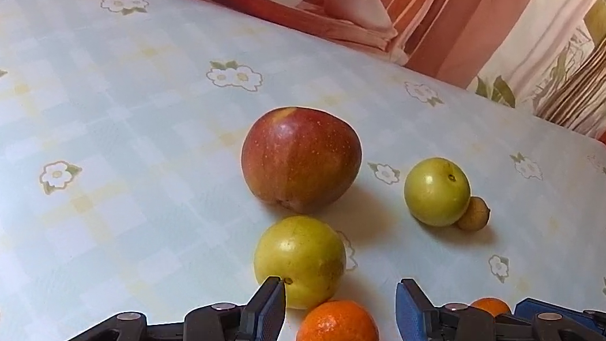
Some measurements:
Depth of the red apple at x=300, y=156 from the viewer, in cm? It's roughly 22.9 centimeters from the lens.
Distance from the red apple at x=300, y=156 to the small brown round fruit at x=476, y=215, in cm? Just about 14.8 centimeters.
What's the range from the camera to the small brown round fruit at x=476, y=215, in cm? 30.4 centimeters, roughly.
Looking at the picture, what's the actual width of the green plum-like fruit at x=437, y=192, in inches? Roughly 1.8 inches.
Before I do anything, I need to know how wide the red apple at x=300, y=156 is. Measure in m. It's about 0.067 meters across.
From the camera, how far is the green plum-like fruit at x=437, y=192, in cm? Roughly 28.3 centimeters from the viewpoint.
